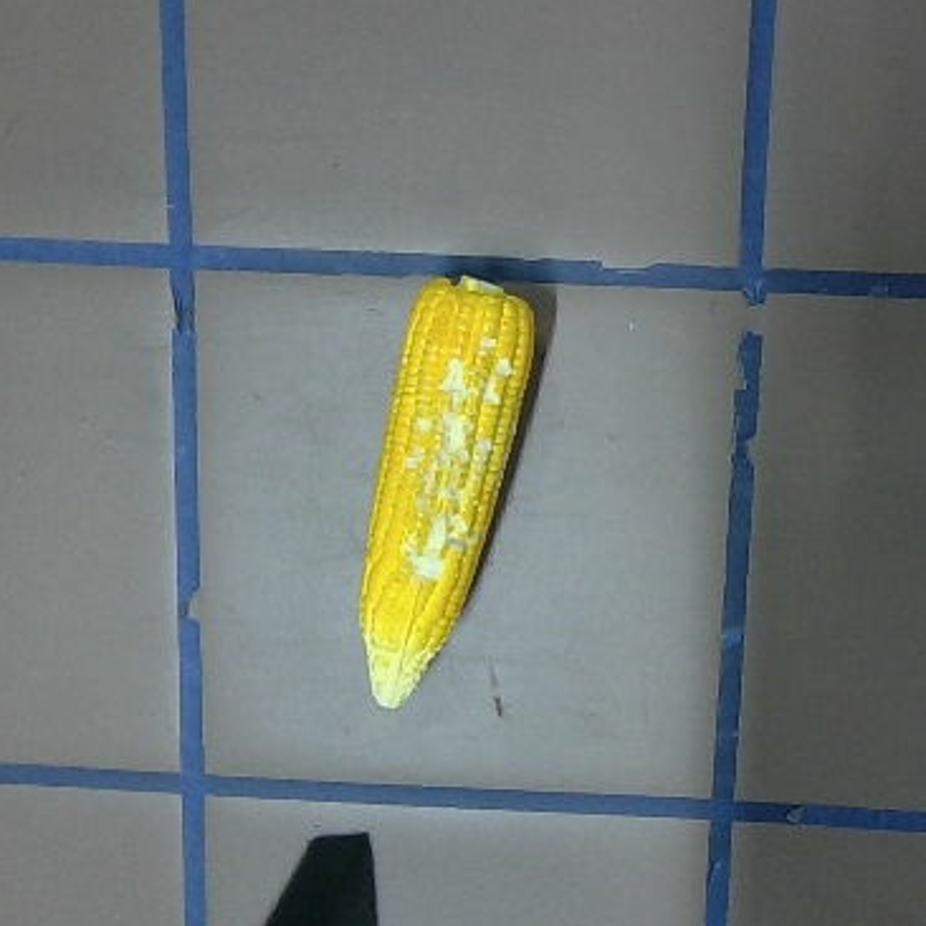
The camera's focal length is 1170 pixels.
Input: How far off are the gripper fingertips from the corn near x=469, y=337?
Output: 31.7 centimetres
